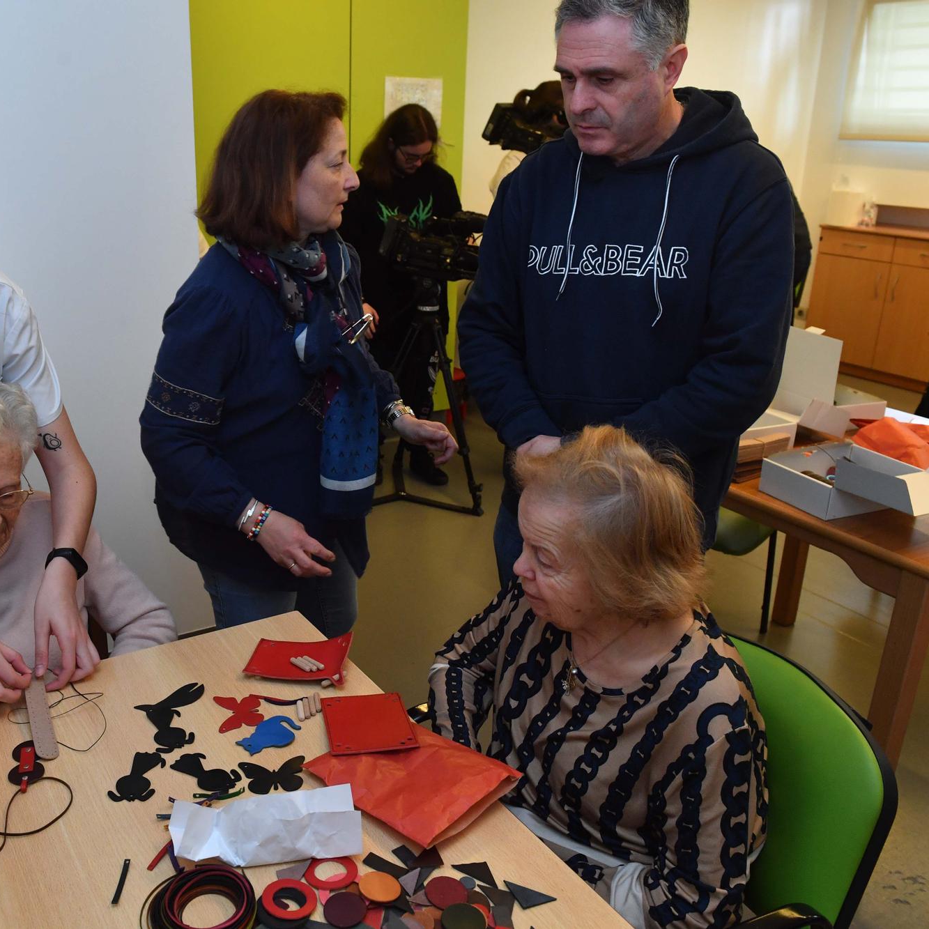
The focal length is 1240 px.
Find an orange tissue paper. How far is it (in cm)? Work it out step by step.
Position in the image: (419, 785)
Opposite edges: (304, 769), (505, 791)
Span in the image = sqrt((505 - 304)^2 + (791 - 769)^2) = 202 px
True span: about 26.5 cm
Distance from the camera = focal length * true span / span in the image = 1240 * 26.5 / 202 = 162.7 cm
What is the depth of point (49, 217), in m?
2.826
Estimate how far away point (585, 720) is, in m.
1.770
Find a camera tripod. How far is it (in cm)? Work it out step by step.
Position in the image: (437, 336)
Opposite edges: (423, 278), (440, 507)
Span in the image = sqrt((440 - 423)^2 + (507 - 278)^2) = 230 px
True span: about 80.8 cm
Distance from the camera = focal length * true span / span in the image = 1240 * 80.8 / 230 = 435.6 cm
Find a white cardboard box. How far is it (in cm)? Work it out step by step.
Position in the image: (813, 391)
Opposite edges: (767, 437), (841, 342)
Span in the image = sqrt((841 - 767)^2 + (437 - 342)^2) = 120 px
True span: about 29.7 cm
Distance from the camera = focal length * true span / span in the image = 1240 * 29.7 / 120 = 306.9 cm
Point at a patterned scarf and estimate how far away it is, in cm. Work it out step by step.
Position in the image: (327, 366)
Opposite edges: (293, 243), (363, 513)
Span in the image = sqrt((363 - 293)^2 + (513 - 243)^2) = 279 px
True span: about 50.0 cm
Distance from the camera = focal length * true span / span in the image = 1240 * 50.0 / 279 = 222.2 cm
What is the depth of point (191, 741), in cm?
175.2
